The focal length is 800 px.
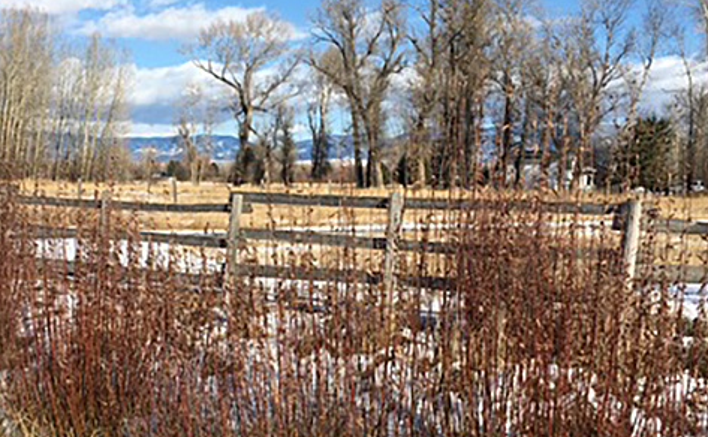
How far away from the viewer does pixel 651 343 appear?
10.9ft

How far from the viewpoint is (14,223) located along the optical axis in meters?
5.80

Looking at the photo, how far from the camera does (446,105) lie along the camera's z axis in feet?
12.3

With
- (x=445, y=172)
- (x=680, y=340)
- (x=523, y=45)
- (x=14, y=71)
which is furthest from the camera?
(x=14, y=71)

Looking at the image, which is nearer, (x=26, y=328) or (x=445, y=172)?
(x=445, y=172)

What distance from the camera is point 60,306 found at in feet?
15.6

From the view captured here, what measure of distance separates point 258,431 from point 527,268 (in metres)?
1.48

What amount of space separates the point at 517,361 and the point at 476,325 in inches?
8.7

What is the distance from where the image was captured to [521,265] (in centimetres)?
339

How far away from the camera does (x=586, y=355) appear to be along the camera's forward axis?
10.7 ft

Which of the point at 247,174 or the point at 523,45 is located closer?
the point at 523,45

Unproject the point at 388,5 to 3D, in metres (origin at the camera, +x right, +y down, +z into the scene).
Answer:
(1.97, -12.37, 47.66)

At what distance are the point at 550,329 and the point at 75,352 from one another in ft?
9.27

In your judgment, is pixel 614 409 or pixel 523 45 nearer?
pixel 614 409

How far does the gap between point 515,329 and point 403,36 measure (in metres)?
47.5

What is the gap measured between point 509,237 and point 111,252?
288 cm

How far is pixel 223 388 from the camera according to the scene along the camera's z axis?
3.85 meters

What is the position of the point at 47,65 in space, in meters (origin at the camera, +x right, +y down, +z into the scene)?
(-20.20, -10.06, 52.50)

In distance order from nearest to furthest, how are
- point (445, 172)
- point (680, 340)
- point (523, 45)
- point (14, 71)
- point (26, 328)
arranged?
1. point (680, 340)
2. point (445, 172)
3. point (26, 328)
4. point (523, 45)
5. point (14, 71)

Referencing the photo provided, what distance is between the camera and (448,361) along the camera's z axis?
3.35 meters

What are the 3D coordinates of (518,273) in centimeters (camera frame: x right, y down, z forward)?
(69, 23, 337)

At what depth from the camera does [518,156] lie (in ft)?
11.9

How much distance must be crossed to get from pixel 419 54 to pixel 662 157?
44889mm
